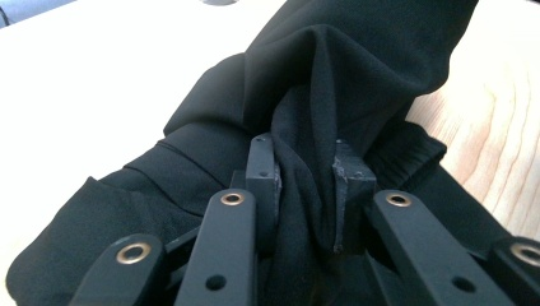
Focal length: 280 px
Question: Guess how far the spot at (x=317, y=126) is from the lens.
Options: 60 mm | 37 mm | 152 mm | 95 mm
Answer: 95 mm

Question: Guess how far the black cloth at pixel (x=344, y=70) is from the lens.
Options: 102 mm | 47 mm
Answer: 102 mm

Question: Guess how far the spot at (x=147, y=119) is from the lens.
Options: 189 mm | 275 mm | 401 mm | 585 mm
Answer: 189 mm

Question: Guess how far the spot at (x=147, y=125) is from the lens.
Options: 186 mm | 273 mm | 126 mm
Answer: 186 mm

